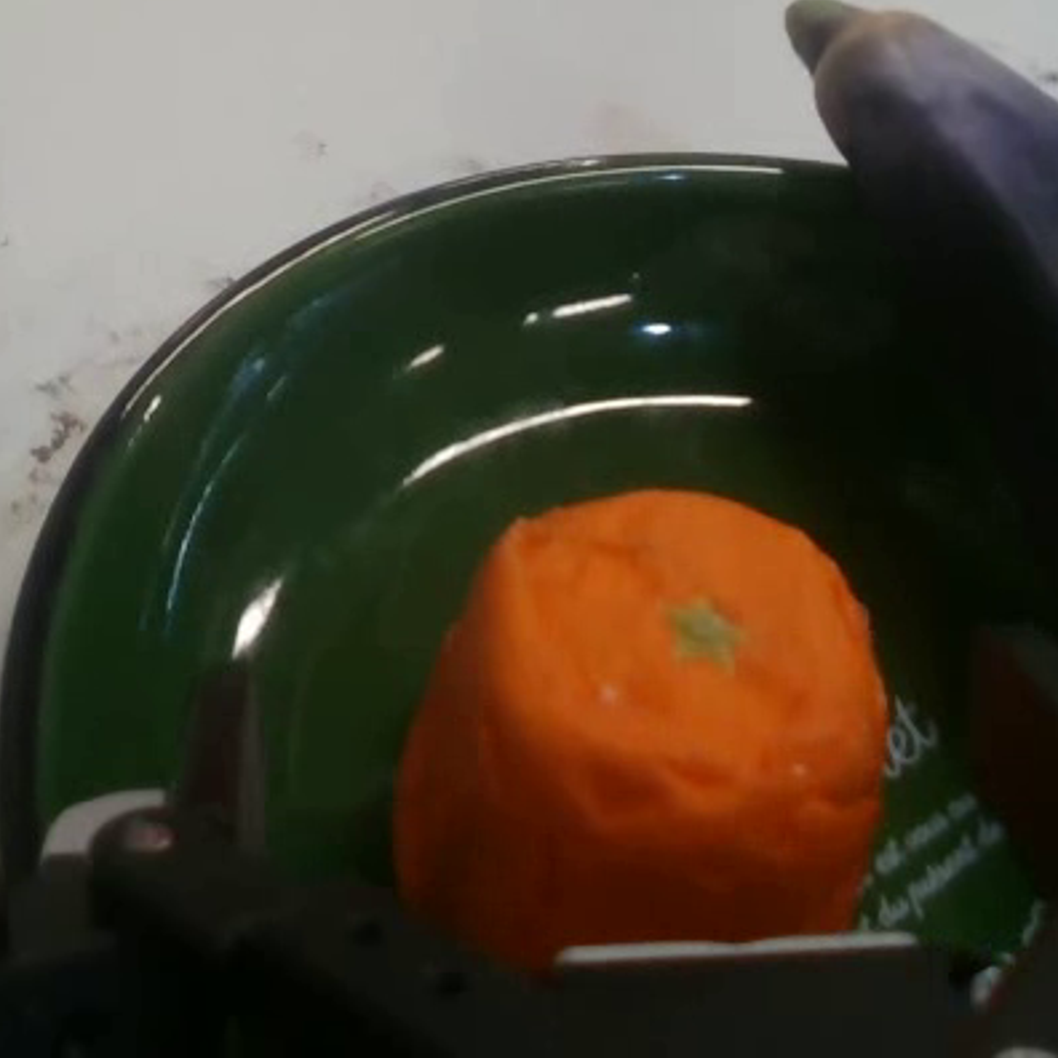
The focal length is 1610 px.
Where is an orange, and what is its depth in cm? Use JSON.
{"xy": [642, 720], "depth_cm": 17.7}
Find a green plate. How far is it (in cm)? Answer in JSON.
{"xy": [121, 578], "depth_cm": 21.7}
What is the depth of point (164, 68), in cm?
34.8
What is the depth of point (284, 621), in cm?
23.8
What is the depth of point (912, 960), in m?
0.109
